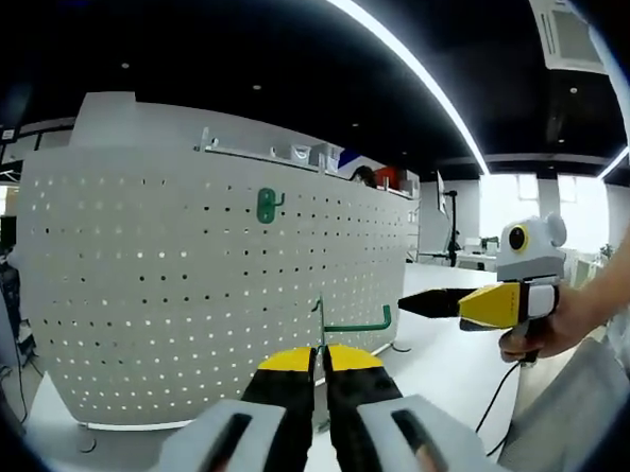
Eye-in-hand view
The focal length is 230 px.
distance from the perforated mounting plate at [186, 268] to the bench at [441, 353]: 57 cm
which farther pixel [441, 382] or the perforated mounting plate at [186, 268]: Pixel [441, 382]
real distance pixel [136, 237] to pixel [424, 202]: 554 cm
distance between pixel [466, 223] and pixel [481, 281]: 405 cm
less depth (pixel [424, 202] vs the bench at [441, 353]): The bench at [441, 353]
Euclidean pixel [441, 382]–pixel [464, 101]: 343 cm
